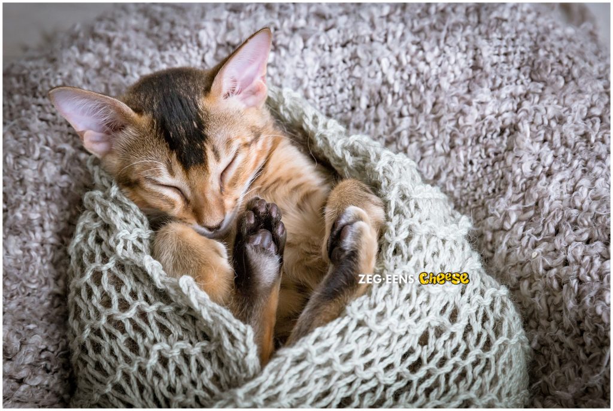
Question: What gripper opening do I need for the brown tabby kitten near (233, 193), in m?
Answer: 0.081

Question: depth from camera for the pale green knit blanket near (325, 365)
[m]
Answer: 0.297

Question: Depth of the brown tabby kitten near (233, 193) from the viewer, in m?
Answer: 0.340

